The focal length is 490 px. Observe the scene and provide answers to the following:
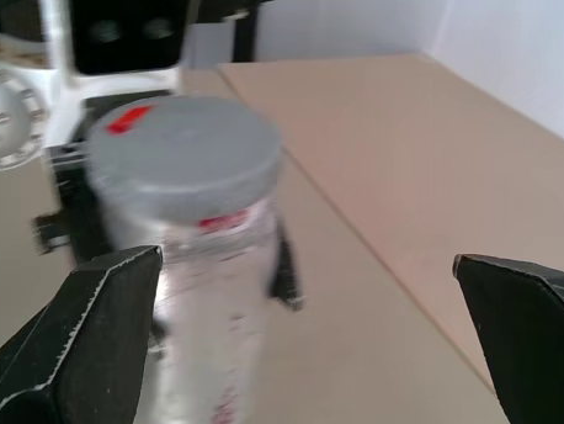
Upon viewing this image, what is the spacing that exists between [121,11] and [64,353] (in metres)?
0.130

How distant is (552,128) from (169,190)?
27.27 inches

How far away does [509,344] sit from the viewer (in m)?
0.084

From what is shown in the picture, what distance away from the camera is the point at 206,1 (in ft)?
0.567

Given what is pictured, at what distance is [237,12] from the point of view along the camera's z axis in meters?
0.186

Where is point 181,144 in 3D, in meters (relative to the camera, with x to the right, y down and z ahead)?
(-0.027, -0.018, 0.132)

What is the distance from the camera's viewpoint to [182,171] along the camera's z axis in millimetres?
122

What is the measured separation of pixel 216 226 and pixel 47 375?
72 millimetres

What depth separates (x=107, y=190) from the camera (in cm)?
12.3

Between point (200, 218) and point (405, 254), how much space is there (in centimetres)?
33.8

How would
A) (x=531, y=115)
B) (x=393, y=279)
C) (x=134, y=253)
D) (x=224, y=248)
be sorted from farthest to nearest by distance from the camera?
(x=531, y=115)
(x=393, y=279)
(x=224, y=248)
(x=134, y=253)

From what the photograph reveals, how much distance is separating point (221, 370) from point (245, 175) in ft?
0.265

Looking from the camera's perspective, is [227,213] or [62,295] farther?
[227,213]

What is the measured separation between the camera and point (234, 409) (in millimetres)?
197

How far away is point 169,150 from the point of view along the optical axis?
0.422 ft

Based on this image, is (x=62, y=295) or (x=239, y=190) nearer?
(x=62, y=295)

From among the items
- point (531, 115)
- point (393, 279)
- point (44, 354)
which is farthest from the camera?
point (531, 115)

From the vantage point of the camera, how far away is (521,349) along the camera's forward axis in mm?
80

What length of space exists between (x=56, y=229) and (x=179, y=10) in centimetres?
8.7

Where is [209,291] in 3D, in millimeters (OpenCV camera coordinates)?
(-21, 23, 141)

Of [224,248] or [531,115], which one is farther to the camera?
[531,115]

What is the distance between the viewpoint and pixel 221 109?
0.147m

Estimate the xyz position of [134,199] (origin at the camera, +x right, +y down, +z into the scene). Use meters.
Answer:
(-0.036, -0.003, 0.120)
